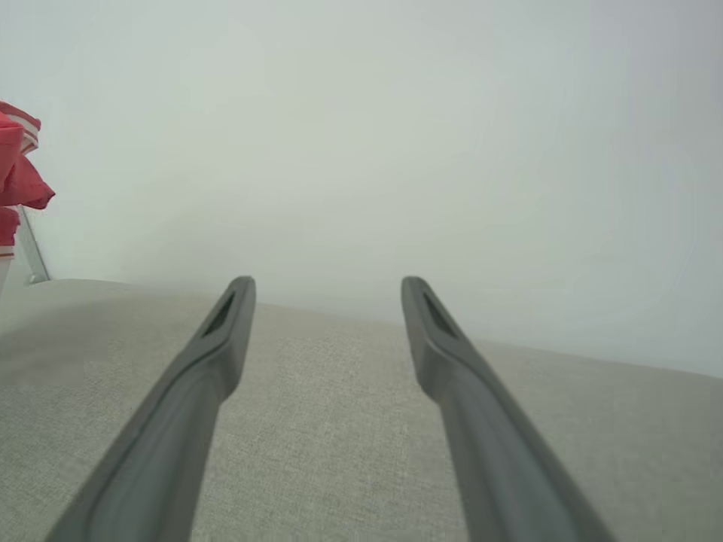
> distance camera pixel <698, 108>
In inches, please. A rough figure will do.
From the viewpoint of this photo, pixel <698, 108> is 19 in away.
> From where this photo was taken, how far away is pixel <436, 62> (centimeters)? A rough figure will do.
The camera is separated from pixel <436, 62> by 52 cm.
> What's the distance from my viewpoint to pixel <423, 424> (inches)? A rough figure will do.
The estimated depth of pixel <423, 424> from the camera is 13 in.
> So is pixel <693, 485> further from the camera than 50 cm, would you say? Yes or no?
no
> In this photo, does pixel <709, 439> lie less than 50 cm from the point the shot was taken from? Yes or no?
yes
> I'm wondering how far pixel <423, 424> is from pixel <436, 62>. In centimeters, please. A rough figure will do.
In the real scene, pixel <436, 62> and pixel <423, 424> are separated by 47 cm, point to point.
